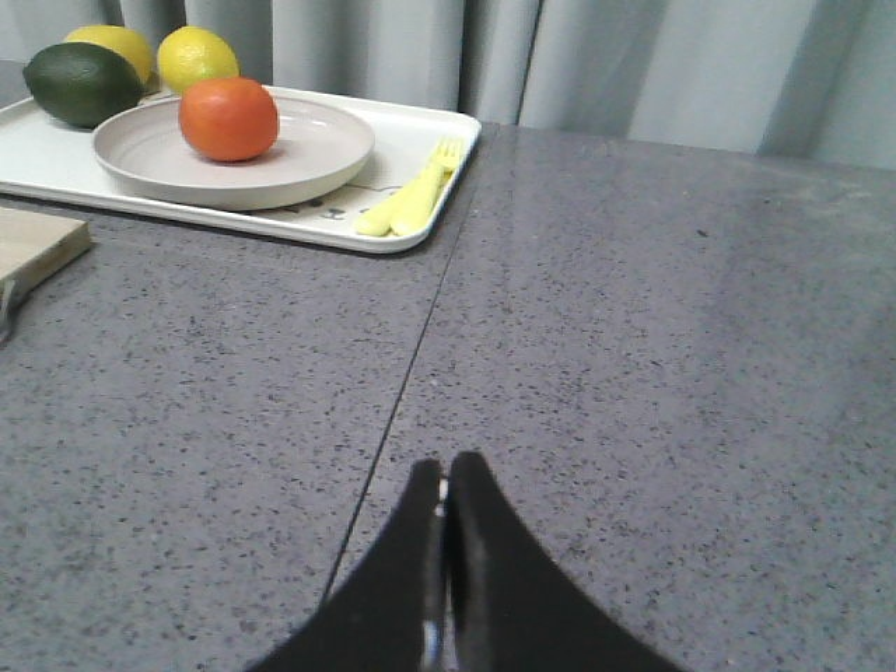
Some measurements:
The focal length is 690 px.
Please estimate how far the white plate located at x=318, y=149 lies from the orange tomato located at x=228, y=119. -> Around 8.4 cm.
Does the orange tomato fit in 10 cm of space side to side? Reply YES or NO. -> YES
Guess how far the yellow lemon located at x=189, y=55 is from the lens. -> 59.0 cm from the camera.
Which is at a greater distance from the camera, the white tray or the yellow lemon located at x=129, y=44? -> Farther: the yellow lemon
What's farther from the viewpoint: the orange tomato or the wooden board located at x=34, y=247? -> It's the orange tomato.
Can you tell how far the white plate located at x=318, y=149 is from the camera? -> It's about 55.7 cm away.
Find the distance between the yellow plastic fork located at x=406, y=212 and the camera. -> 46.0 cm, roughly.
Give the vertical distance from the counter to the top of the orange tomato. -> It reaches 6.0 cm.
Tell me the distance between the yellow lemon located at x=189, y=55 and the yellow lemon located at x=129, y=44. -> Around 6.9 cm, point to point.
